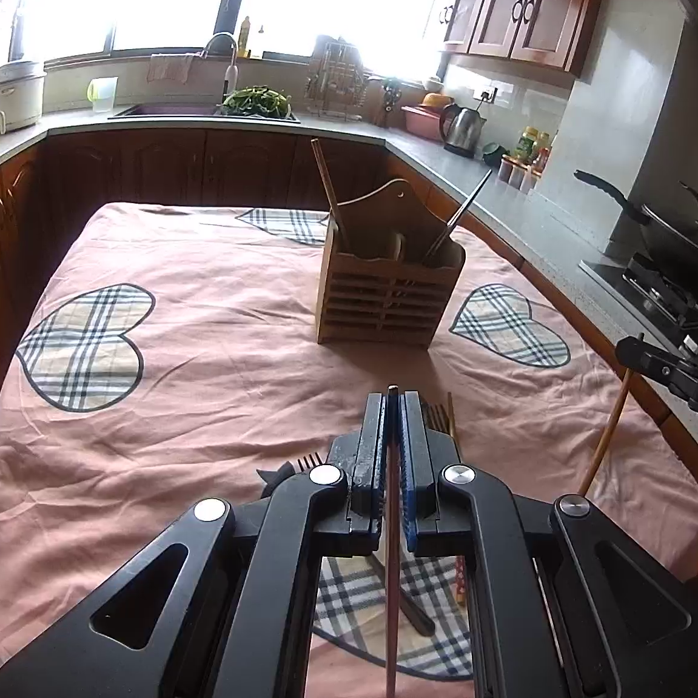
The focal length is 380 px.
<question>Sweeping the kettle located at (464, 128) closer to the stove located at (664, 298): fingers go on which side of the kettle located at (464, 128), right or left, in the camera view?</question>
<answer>Left</answer>
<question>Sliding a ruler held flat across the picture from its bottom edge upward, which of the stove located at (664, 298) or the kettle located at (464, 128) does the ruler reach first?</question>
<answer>The stove</answer>
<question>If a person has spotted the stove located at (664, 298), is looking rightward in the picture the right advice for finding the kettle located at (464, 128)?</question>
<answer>No</answer>
